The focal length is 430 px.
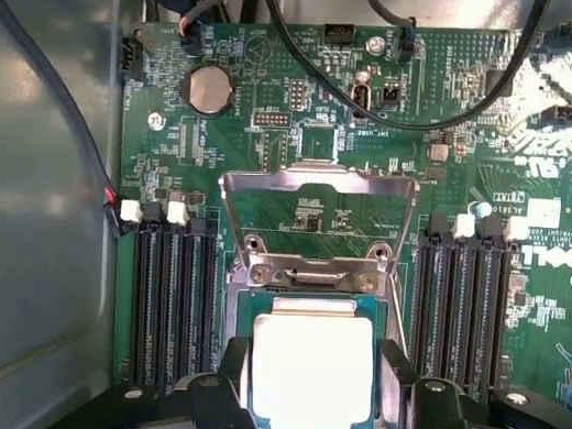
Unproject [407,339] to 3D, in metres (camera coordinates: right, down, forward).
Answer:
(0.053, 0.054, 0.187)

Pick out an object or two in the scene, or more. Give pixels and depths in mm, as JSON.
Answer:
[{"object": "motherboard", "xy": [259, 117], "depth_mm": 193}, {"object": "cpu", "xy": [311, 372], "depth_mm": 140}]

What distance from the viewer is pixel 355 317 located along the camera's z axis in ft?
0.474

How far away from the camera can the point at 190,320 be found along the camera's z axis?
195mm

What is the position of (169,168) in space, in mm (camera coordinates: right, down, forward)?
(-53, -21, 197)

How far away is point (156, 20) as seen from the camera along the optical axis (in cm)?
20.5

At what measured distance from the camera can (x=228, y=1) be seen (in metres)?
0.208

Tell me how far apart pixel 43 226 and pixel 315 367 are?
105 mm

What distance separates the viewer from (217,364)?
0.195 m

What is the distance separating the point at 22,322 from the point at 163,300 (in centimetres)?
6.3

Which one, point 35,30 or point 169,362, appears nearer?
point 35,30

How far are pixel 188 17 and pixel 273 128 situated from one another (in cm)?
5.6

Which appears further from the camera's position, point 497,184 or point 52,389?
point 497,184

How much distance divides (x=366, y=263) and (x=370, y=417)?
6.6cm

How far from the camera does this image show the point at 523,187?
7.27 inches

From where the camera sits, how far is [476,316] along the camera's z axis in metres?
0.184

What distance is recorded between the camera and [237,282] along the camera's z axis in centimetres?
19.2
